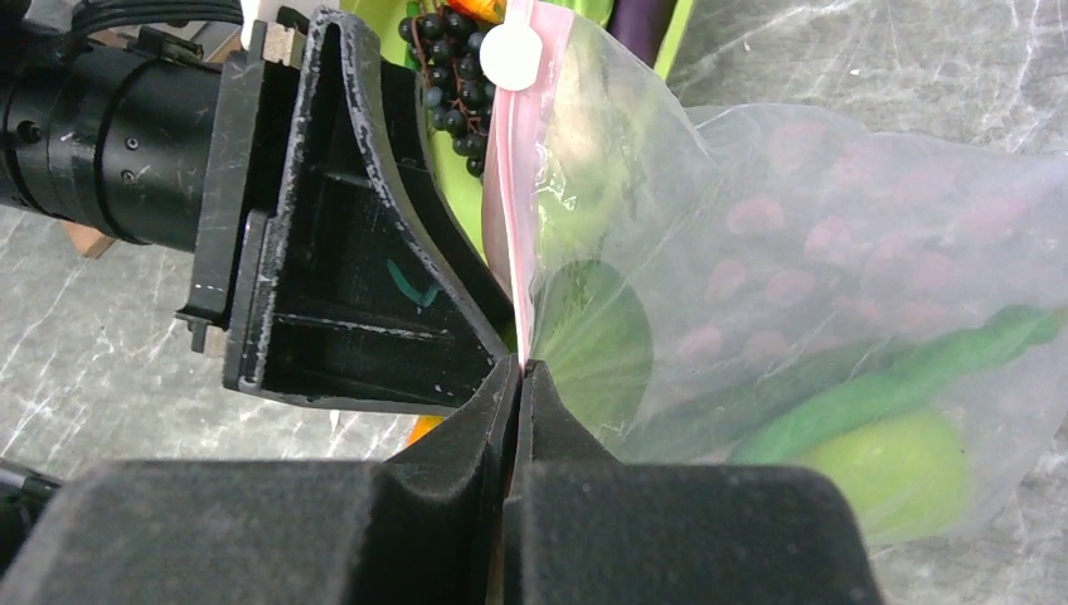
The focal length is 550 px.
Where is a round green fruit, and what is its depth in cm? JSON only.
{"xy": [896, 463], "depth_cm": 33.7}
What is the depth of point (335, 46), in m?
0.131
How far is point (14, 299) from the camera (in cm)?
53.0
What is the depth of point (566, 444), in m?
0.086
